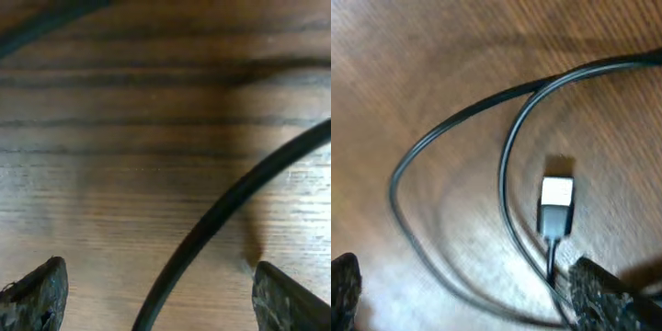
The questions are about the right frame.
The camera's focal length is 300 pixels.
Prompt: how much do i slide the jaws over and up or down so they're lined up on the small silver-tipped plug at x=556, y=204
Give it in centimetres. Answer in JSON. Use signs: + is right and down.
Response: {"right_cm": 3.5, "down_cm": -0.5}

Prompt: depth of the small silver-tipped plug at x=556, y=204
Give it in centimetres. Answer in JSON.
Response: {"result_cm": 12.1}

